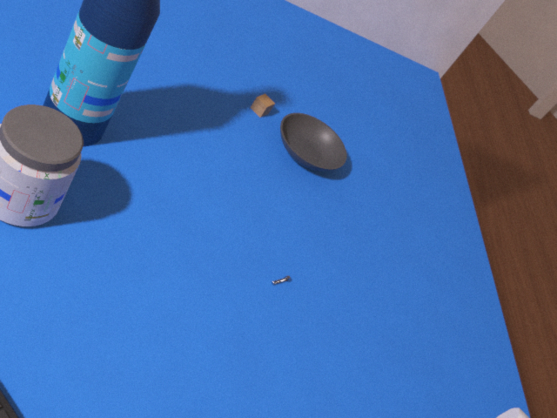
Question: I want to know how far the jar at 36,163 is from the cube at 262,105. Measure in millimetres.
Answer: 440 millimetres

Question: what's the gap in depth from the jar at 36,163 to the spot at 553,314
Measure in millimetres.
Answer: 1804 millimetres

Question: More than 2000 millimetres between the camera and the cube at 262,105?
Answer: No

